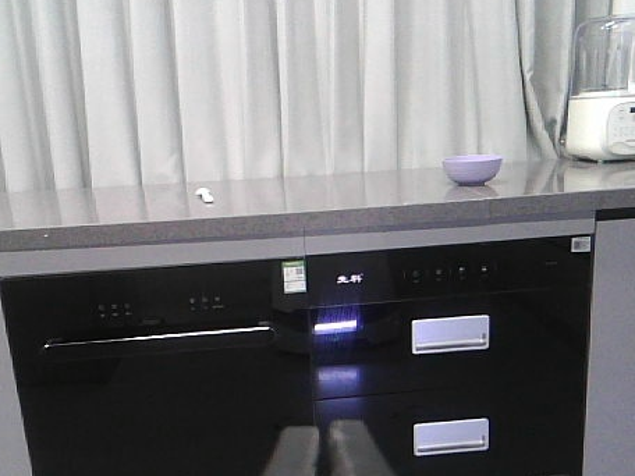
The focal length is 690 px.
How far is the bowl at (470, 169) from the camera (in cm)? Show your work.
Physical size ≈ 11.3 cm
Edge pixels: (444, 169), (497, 169)
Size in the image = 497 - 444 = 53 px
Depth = focal length · physical size / size in the image = 690 · 11.3 / 53 = 147.1 cm
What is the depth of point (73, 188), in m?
1.91
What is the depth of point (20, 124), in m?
1.91
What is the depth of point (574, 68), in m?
1.92
